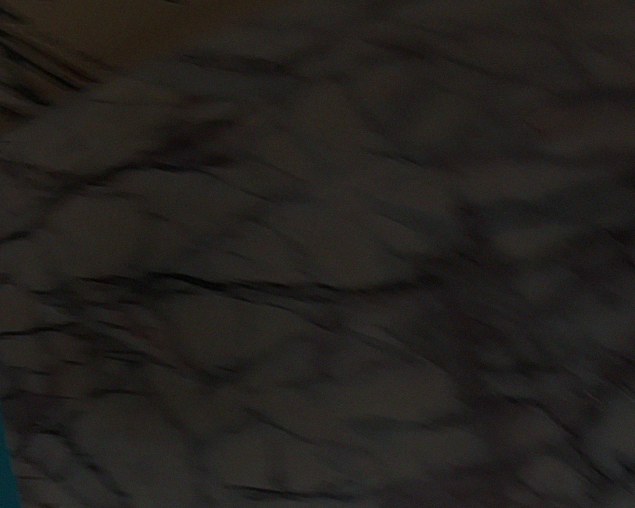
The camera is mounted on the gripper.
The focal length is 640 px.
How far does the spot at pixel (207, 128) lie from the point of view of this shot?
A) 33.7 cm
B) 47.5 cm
B
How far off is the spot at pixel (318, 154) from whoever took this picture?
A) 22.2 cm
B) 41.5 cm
B
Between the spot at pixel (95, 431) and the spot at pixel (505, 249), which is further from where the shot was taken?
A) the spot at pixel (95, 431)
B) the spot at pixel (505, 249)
A
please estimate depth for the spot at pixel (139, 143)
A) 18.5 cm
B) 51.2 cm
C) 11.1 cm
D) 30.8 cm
B
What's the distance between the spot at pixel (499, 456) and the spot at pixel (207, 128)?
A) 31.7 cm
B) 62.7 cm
A
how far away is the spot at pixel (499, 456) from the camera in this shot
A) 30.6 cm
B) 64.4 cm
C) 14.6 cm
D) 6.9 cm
A
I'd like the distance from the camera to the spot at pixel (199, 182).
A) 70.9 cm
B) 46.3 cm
B
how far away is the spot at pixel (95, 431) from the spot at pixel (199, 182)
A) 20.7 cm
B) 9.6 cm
A
